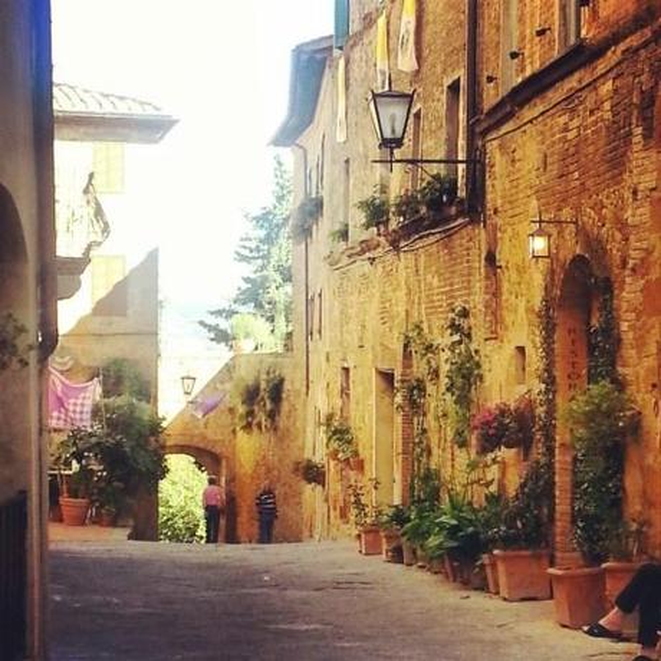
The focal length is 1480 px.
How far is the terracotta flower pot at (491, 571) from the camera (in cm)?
1339.8
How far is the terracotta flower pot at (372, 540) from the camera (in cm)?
1951.6
